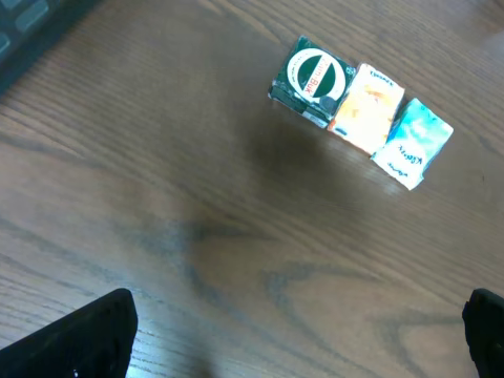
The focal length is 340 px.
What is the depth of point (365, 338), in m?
0.29
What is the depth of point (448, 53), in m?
0.40
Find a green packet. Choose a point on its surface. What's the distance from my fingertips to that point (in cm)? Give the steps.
Where the fingertips would meet: pixel (293, 310), depth ≈ 9.5 cm
Green packet: pixel (312, 80), depth ≈ 30.6 cm
Forward = object depth − fingertip depth = 30.6 − 9.5 = 21.1 cm
Right of the fingertips ≈ 1.4 cm
Down from the fingertips ≈ -13.2 cm
Total distance = √(forward² + right² + down²) = √(21.1² + 1.4² + (-13.2)²) = 24.9 cm
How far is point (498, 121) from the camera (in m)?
0.40
